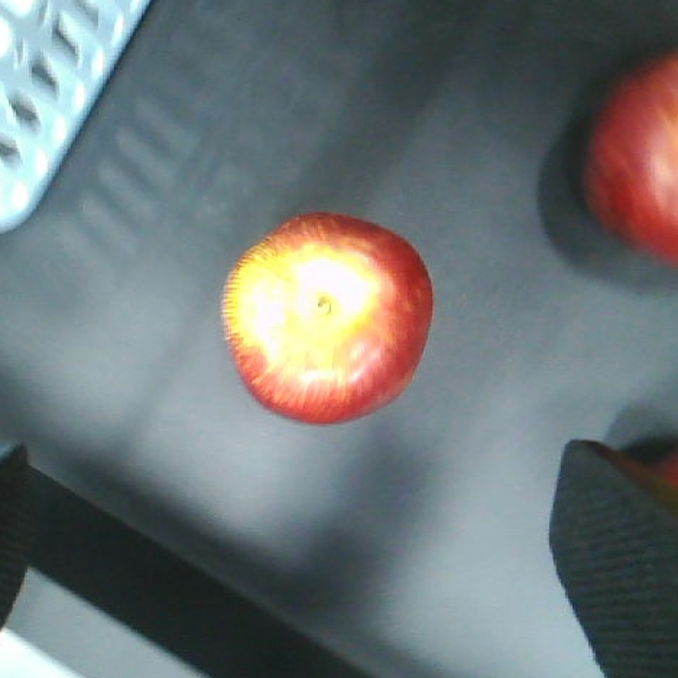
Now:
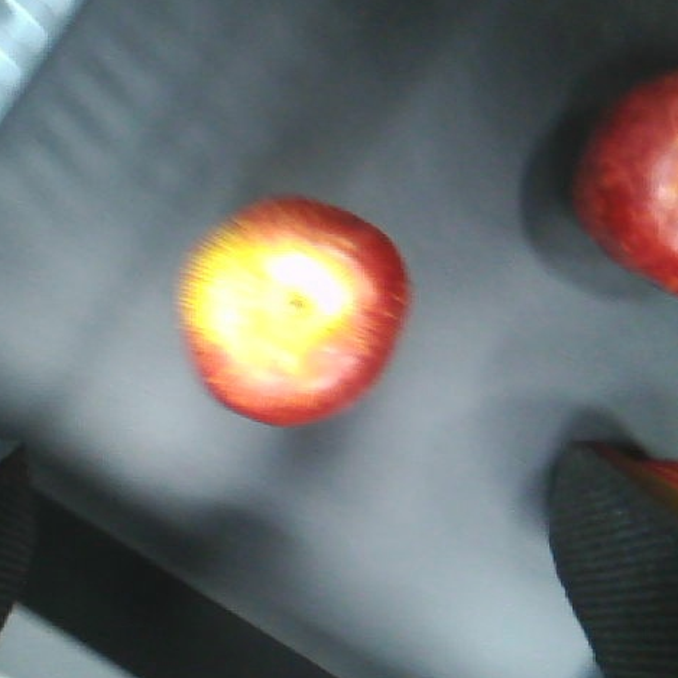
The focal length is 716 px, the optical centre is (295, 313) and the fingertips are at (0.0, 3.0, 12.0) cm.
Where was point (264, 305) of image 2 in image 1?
[294, 308]
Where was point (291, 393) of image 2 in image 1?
[326, 390]
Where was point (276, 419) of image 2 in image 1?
[316, 418]
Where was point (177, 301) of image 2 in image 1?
[222, 315]
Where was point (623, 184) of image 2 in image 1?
[623, 171]
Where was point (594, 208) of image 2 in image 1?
[603, 201]
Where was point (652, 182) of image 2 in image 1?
[649, 165]
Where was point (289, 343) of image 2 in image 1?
[320, 342]
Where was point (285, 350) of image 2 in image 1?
[317, 349]
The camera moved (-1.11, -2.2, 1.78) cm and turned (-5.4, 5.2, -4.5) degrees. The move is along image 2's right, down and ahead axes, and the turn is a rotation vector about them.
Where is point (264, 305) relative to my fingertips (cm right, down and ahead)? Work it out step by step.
Same point in image 1: (294, 308)
Lens distortion: small
With the camera's turn undone = (294, 308) rotated by (5.4, -5.2, 4.5) degrees = (232, 237)
Disparity in y = 237 - 305 = -68 px
Pixels from centre = 237 - 313 = -76 px
Depth = (focal length · move down - pixels from centre · move ahead) / disparity = (716 · (-2.2) - (-76) · 1.78) / (-68) = (-1575.2 - (-135.28)) / (-68) = -1439.92 / (-68) = 21.2 cm
Right of the camera = (x - centre x) · depth / focal length = (264 - 295) · 21.2 / 716 = -0.9 cm
Down from the camera = (y - centre y) · depth / focal length = (305 - 313) · 21.2 / 716 = -0.2 cm
Offset = (right, down, depth) - fingertips = (-0.9, -0.2, 21.2) - (0.0, 3.0, 12.0) = (-0.9, -3.2, 9.2) cm
Between the fingers? no
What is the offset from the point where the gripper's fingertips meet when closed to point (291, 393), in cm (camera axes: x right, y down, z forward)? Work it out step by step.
Same point in image 1: (326, 390)
Lens distortion: small
With the camera's turn undone = (326, 390) rotated by (5.4, -5.2, 4.5) degrees = (258, 322)
Disparity in y = 322 - 393 = -71 px
Pixels from centre = 322 - 313 = 9 px
Depth = (focal length · move down - pixels from centre · move ahead) / disparity = (716 · (-2.2) - 9 · 1.78) / (-71) = (-1575.2 - 16.02) / (-71) = -1591.22 / (-71) = 22.4 cm
Right of the camera = (x - centre x) · depth / focal length = (291 - 295) · 22.4 / 716 = -0.1 cm
Down from the camera = (y - centre y) · depth / focal length = (393 - 313) · 22.4 / 716 = 2.5 cm
Offset = (right, down, depth) - fingertips = (-0.1, 2.5, 22.4) - (0.0, 3.0, 12.0) = (-0.1, -0.5, 10.4) cm
Between the fingers? no
